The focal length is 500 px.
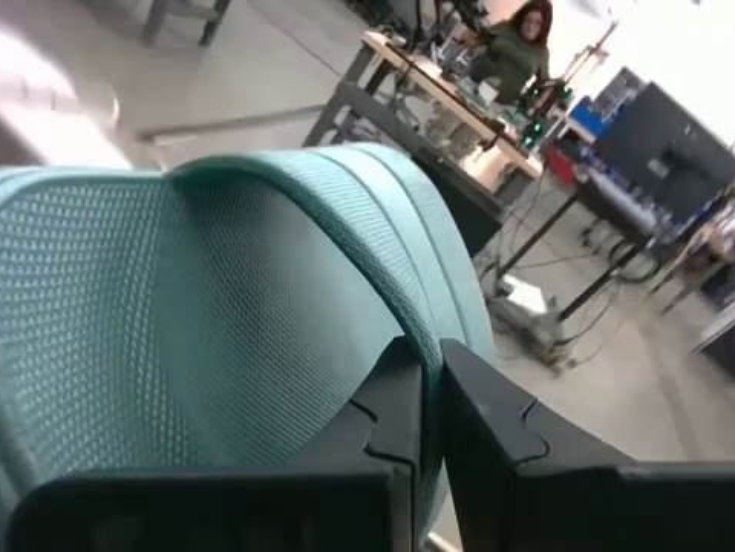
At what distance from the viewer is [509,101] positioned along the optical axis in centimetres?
308.1

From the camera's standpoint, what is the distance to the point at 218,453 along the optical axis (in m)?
0.121

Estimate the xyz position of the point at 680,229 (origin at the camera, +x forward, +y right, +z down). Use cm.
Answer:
(256.4, 167.1, -24.9)

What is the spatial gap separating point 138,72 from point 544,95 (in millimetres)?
2346

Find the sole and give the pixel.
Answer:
(408,249)

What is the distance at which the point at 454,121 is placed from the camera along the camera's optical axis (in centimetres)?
286.9

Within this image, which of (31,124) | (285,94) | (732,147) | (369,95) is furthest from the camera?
(285,94)

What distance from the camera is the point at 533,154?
107.72 inches

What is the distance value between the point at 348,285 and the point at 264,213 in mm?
31

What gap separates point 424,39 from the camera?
3.173 meters

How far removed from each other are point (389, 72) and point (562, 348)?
2021mm

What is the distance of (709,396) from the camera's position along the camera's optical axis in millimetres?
4110

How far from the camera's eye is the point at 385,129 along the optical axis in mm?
2928

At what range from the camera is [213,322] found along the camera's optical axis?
127mm

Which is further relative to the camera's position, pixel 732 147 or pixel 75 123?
pixel 732 147

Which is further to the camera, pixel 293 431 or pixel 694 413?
pixel 694 413

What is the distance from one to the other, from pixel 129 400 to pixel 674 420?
13.160 feet

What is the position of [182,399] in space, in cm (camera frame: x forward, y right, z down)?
(12.0, -4.3, 2.9)
